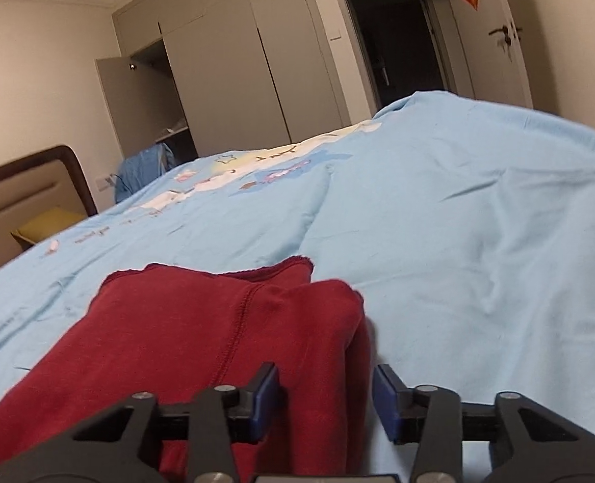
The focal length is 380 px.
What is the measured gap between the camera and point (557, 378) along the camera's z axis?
0.12 m

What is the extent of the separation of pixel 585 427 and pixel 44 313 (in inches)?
25.10

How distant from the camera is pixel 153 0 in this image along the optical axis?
276.9 cm

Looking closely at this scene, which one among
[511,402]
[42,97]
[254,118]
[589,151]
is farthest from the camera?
[254,118]

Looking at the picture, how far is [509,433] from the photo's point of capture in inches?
2.48

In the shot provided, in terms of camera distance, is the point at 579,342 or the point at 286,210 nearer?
the point at 579,342

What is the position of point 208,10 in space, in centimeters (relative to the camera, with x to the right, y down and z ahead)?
(-77.4, -196.4, 271.3)

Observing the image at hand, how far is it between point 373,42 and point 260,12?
1.67 m

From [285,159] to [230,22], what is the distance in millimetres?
2284

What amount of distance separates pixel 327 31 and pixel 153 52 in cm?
169.6

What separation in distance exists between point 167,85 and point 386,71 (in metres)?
2.36

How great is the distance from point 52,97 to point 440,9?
3730 millimetres

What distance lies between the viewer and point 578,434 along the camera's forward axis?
56 mm

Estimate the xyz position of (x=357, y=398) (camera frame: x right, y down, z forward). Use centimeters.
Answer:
(2.3, 6.1, 13.8)

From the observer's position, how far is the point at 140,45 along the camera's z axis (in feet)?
9.70

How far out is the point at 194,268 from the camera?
0.43 meters

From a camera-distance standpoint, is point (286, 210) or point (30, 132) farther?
point (30, 132)

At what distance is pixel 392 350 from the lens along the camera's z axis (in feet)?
0.62

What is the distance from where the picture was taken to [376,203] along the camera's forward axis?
1.359ft

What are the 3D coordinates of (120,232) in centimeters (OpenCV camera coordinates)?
(-47.8, -3.5, 94.6)

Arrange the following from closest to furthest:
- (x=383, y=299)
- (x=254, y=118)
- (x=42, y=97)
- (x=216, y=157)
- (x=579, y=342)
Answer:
(x=579, y=342)
(x=383, y=299)
(x=216, y=157)
(x=42, y=97)
(x=254, y=118)

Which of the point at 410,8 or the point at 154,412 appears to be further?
the point at 410,8

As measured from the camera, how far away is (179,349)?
17.8 centimetres
